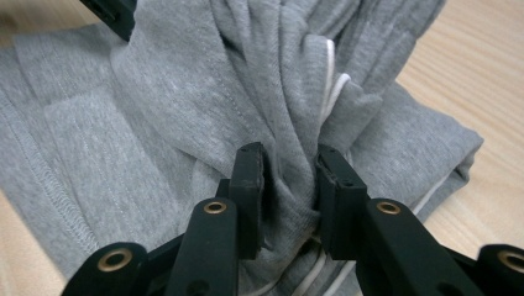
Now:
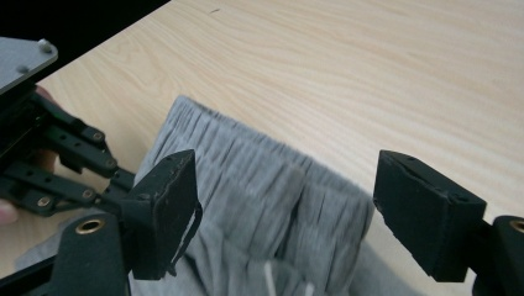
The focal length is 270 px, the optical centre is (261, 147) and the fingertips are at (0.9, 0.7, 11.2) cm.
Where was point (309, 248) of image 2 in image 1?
[356, 39]
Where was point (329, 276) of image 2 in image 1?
[372, 69]
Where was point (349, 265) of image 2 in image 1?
[398, 61]
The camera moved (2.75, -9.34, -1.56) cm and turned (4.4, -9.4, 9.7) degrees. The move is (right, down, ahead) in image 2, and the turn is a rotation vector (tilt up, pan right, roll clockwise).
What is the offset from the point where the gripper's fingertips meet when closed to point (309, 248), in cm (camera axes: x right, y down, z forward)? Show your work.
Same point in image 1: (356, 39)
Lens distortion: small
With the camera's turn undone = (356, 39) rotated by (-4.4, 9.4, -9.7) degrees = (386, 37)
Shift in y = 37 - 248 = -211 px
Pixels from centre = 37 - 147 = -110 px
Depth = (focal length * move down - pixels from centre * move ahead) / shift = (270 * (-9.34) - (-110) * (-1.56)) / (-211) = (-2521.8 - 171.6) / (-211) = -2693.4 / (-211) = 12.8 cm
Right of the camera = (x - centre x) * depth / focal length = (309 - 261) * 12.8 / 270 = 2.3 cm
Down from the camera = (y - centre y) * depth / focal length = (248 - 147) * 12.8 / 270 = 4.8 cm
Offset = (right, down, depth) - fingertips = (2.3, 4.8, 12.8) - (0.9, 0.7, 11.2) = (1.4, 4.1, 1.6) cm
Between the fingers? no
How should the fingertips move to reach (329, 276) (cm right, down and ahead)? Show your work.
Same point in image 1: (372, 69)
Lens distortion: small
With the camera's turn undone = (372, 69) rotated by (-4.4, 9.4, -9.7) degrees = (410, 63)
Shift in y = 63 - 276 = -213 px
Pixels from centre = 63 - 147 = -84 px
Depth = (focal length * move down - pixels from centre * move ahead) / shift = (270 * (-9.34) - (-84) * (-1.56)) / (-213) = (-2521.8 - 131.04) / (-213) = -2652.84 / (-213) = 12.5 cm
Right of the camera = (x - centre x) * depth / focal length = (329 - 261) * 12.5 / 270 = 3.1 cm
Down from the camera = (y - centre y) * depth / focal length = (276 - 147) * 12.5 / 270 = 6.0 cm
Offset = (right, down, depth) - fingertips = (3.1, 6.0, 12.5) - (0.9, 0.7, 11.2) = (2.2, 5.3, 1.3) cm
Between the fingers? no
